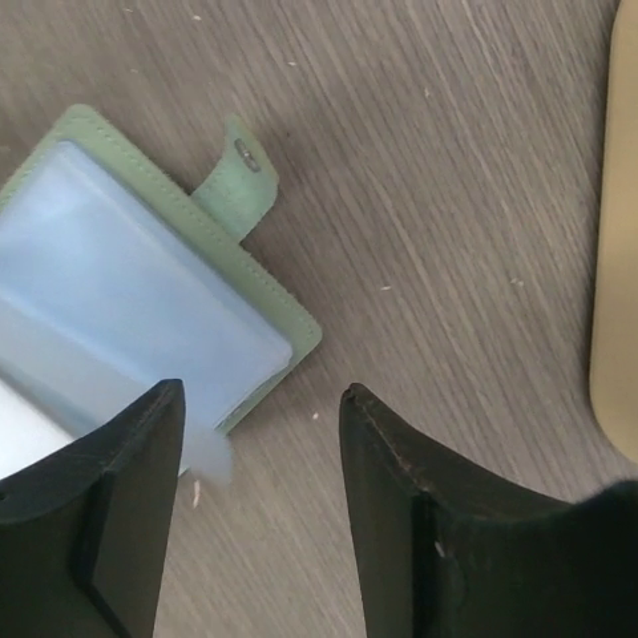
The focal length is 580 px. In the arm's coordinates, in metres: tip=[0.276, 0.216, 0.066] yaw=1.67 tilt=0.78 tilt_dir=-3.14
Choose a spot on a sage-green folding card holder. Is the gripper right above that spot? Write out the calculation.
Sage-green folding card holder: pixel (212, 215)
Spot straight below the gripper: (247, 367)
Error right in the image ≈ -0.011 m
Error up in the image ≈ 0.050 m
Image right, in the arm's axes = (cos(yaw), sin(yaw)) = (cos(1.67), sin(1.67)) = (-0.099, 0.995)
Image up, in the arm's axes = (-sin(yaw), cos(yaw)) = (-0.995, -0.099)
Move = error right × image right + error up × image up = -0.011 × (-0.099, 0.995) + 0.050 × (-0.995, -0.099) = (-0.049, -0.016) m
New position = tip + move = (0.276, 0.216) + (-0.049, -0.016) = (0.227, 0.200) m
Length of the move = √((-0.049)² + (-0.016)²) = 0.052 m
Lined up (within 0.02 m)? 0.052 ≥ 0.02, so no
